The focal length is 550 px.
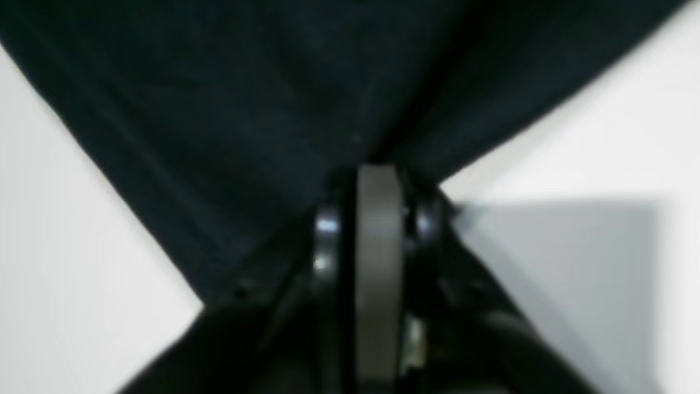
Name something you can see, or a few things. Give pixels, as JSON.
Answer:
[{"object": "cloth", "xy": [225, 27]}]

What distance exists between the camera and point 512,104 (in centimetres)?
14.4

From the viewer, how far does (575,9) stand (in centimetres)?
14.0

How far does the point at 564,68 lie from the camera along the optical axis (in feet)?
0.46

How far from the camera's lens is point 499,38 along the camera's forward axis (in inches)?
5.69
